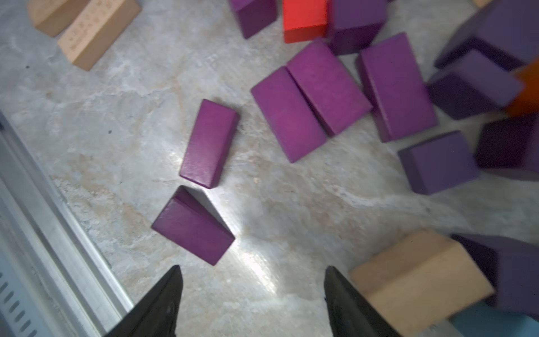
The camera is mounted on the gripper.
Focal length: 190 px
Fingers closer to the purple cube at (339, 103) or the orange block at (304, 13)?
The purple cube
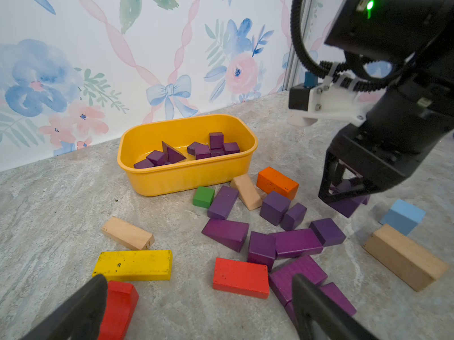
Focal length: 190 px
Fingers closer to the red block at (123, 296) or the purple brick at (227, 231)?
The red block
